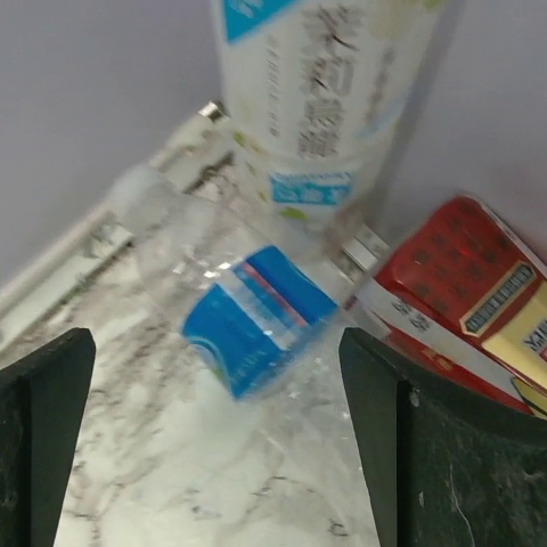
Estimate the real-world distance between the bottle at pixel [227, 287] and the blue label at pixel [258, 316]. Use inches. Format: JSON
Answer:
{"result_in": 0.7}
Is the blue label at pixel [258, 316]'s width under 1 in? Format: JSON
Answer:
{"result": false}
Please tell me the depth of the bottle at pixel [227, 287] as seen from the camera. Use inches. Format: JSON
Answer:
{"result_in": 7.9}
Estimate how far from the lens the blue label at pixel [258, 316] is. Use inches. Format: JSON
Answer:
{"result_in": 7.8}
